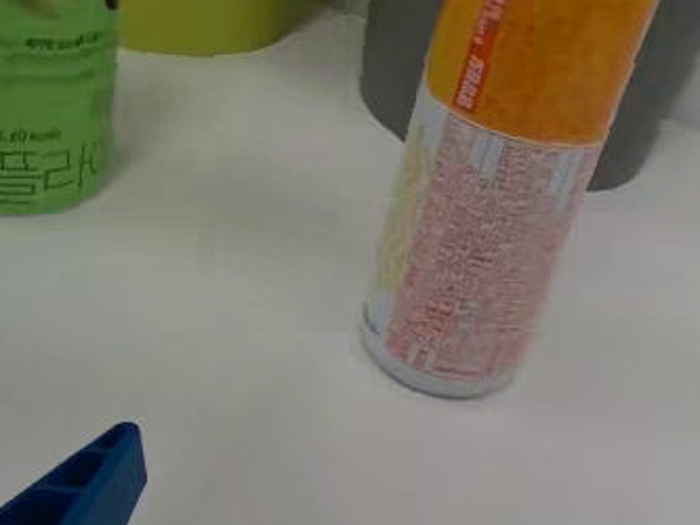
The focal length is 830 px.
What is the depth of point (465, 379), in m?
0.24
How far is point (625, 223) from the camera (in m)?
0.38
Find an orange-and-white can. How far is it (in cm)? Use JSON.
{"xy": [505, 152], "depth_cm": 20.2}
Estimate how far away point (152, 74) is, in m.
0.39
